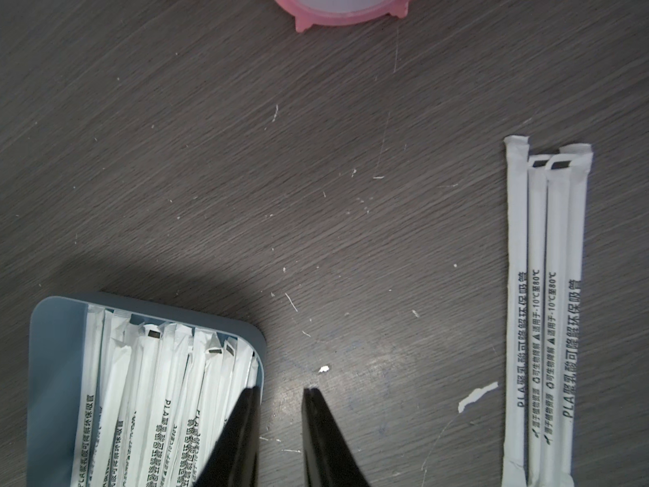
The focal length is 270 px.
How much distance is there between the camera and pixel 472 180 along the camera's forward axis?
0.20 m

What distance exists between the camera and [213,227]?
0.21 metres

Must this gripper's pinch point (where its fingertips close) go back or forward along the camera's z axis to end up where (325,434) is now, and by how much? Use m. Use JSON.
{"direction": "back", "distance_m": 0.022}

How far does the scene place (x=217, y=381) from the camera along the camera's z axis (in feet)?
0.69

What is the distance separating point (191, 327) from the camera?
208mm

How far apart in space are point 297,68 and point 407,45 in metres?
0.08

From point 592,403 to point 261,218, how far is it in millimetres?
263

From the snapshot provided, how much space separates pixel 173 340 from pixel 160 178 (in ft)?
0.41

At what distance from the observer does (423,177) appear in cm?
20.4

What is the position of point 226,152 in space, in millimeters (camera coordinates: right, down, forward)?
(-78, -67, 208)

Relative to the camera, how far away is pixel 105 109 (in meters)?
0.21

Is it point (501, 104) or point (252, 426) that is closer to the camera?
point (252, 426)

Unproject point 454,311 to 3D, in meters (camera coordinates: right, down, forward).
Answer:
(0.092, 0.046, 0.211)

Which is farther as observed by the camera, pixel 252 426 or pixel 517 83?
pixel 517 83

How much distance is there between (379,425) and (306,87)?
0.25 metres

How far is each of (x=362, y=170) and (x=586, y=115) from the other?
0.462 feet

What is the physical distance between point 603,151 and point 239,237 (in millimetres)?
251

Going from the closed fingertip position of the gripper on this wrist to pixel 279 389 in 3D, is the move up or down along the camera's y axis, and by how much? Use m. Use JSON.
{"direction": "down", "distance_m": 0.061}

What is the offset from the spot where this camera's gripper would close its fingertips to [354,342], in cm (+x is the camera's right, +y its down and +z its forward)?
(3.4, 2.1, 12.2)

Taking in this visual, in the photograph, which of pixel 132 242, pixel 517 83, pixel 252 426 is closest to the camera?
pixel 252 426

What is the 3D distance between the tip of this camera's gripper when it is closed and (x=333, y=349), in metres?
0.13

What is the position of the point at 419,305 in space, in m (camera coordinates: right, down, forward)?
(0.068, 0.043, 0.212)

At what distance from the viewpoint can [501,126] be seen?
0.20m

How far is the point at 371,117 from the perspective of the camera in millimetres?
201

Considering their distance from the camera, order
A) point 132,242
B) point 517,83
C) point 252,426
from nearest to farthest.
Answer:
point 252,426 → point 517,83 → point 132,242

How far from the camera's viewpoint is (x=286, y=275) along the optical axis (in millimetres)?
214
